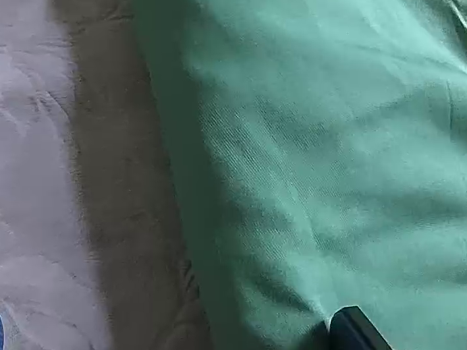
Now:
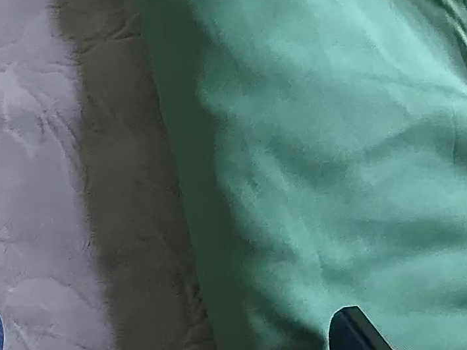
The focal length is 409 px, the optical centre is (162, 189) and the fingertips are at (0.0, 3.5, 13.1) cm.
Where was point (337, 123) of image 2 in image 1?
[328, 91]
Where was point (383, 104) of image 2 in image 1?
[376, 75]
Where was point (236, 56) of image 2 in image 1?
[224, 25]
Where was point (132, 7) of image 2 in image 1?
out of view
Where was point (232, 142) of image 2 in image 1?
[221, 108]
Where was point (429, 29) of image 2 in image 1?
[423, 7]
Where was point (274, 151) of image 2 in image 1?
[263, 117]
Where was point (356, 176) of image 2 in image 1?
[348, 145]
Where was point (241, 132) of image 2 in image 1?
[230, 99]
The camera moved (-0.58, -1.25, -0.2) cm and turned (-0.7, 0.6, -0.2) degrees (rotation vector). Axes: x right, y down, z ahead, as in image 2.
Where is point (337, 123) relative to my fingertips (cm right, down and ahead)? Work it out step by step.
In image 1: (328, 91)
Lens distortion: large, but it mostly cancels out here
Without the rotation = (328, 91) rotated by (0.7, -0.6, 0.2) degrees = (324, 87)
Shift in y = 87 − 123 = -36 px
Pixels from centre = 87 − 189 = -102 px
Depth = (focal length × move down − pixels from centre × move ahead) ÷ shift = (409 × (-1.25) − (-102) × (-0.2)) ÷ (-36) = (-511.25 − 20.4) ÷ (-36) = -531.65 ÷ (-36) = 14.8 cm
Right of the camera ≈ 6.9 cm
Down from the camera ≈ -2.6 cm
From the fingertips = (right, down, depth) − fingertips = (6.9, -2.6, 14.8) − (0.0, 3.5, 13.1) = (6.9, -6.1, 1.7) cm
Between the fingers? no
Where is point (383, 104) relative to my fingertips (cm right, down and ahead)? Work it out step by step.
In image 1: (376, 75)
Lens distortion: too large to triangulate
Estimated depth ≈ 15.2 cm
Right of the camera ≈ 9.4 cm
Down from the camera ≈ -3.6 cm
From the fingertips = (right, down, depth) − fingertips = (9.4, -3.6, 15.2) − (0.0, 3.5, 13.1) = (9.4, -7.1, 2.1) cm
Between the fingers? no
